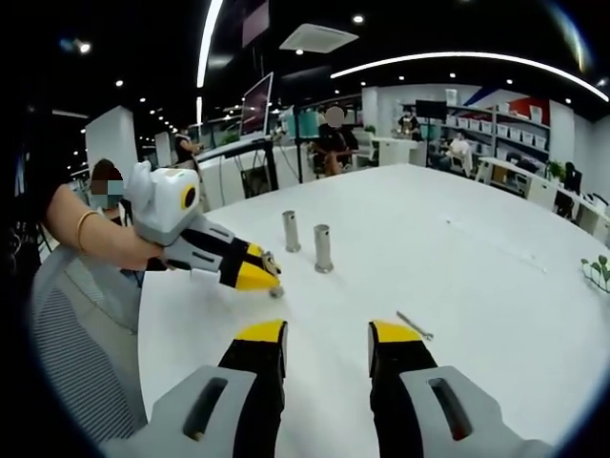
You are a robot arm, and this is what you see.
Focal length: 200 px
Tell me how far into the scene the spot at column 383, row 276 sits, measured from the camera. 10.2 inches
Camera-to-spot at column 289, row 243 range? 12.6 inches
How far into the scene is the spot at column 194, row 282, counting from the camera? 10.3 inches
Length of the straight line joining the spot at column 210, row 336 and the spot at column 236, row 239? 4.7 inches
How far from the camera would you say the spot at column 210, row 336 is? 7.1 inches
